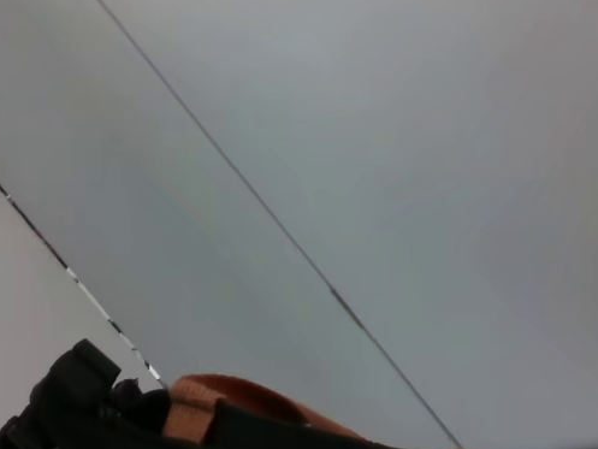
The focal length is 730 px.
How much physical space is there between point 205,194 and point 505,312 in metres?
0.317

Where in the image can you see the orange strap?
[238,400]

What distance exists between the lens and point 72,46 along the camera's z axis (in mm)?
730

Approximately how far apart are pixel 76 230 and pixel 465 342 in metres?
0.534

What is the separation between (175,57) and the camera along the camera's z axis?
647mm

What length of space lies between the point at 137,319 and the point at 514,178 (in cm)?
60.1

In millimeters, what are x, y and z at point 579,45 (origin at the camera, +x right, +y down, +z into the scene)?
(163, -104, 427)

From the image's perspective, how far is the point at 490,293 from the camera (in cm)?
57.0

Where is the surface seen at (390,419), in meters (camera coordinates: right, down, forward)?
(0.093, 0.198, 0.739)

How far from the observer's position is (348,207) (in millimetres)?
614

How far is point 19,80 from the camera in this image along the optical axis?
82.2 cm

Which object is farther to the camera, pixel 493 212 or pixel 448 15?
pixel 493 212

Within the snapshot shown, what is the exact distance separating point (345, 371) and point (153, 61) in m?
0.356

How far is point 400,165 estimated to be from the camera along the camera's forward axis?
1.820 ft

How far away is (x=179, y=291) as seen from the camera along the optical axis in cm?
85.9

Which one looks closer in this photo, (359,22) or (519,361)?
(359,22)

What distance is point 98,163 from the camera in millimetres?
818

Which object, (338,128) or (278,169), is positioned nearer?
(338,128)
